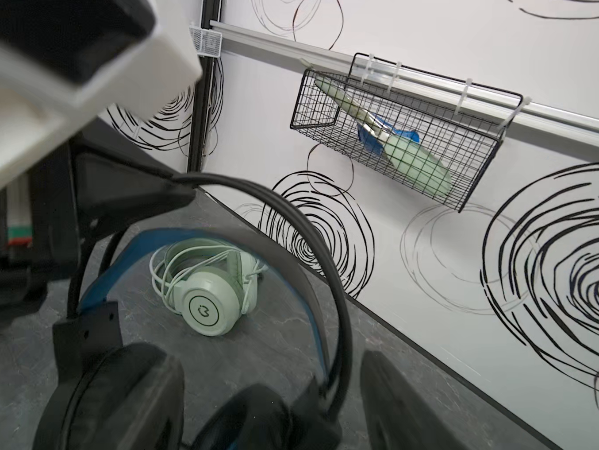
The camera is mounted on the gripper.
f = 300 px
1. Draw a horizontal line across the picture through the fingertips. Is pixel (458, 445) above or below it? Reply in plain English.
Pixel (458, 445) appears below the fingertips in the picture.
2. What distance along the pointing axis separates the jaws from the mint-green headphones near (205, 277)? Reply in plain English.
Roughly 29.3 centimetres ahead of the tips.
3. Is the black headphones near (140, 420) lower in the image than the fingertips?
Yes.
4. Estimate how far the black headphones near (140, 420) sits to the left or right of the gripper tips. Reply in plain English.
Approximately 2.8 centimetres left.
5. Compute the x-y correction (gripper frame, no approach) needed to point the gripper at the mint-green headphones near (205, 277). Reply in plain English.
The alignment correction needed for the mint-green headphones near (205, 277) in the gripper's own frame is 9.6 centimetres left and 21.9 centimetres down.
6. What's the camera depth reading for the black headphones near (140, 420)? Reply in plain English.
About 6.6 centimetres.
